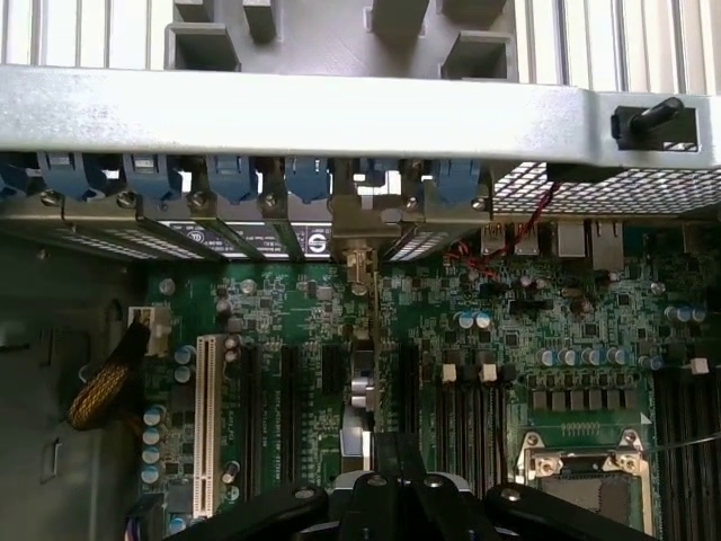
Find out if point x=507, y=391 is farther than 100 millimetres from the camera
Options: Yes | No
Yes
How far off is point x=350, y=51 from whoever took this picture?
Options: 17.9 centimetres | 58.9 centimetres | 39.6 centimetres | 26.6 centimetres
26.6 centimetres
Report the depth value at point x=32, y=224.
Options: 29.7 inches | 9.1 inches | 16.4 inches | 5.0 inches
5.0 inches
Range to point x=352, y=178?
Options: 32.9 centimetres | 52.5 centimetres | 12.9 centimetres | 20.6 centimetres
12.9 centimetres
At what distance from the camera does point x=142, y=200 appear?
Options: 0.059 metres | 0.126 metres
0.126 metres
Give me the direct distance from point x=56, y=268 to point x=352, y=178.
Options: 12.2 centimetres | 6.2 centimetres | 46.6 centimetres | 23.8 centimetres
12.2 centimetres
